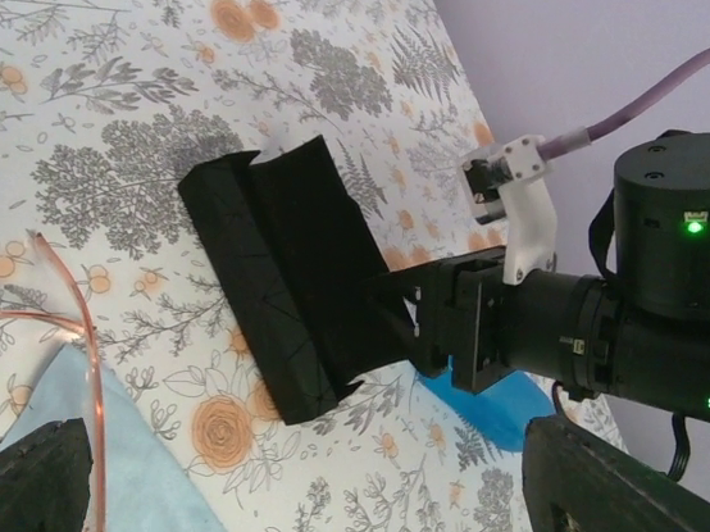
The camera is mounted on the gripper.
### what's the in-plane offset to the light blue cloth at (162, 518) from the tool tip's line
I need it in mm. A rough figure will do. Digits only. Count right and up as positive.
-68, -161

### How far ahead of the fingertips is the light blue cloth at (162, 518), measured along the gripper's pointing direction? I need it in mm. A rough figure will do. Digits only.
115

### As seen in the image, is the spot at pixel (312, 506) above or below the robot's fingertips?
below

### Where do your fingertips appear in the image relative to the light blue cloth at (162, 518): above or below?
above

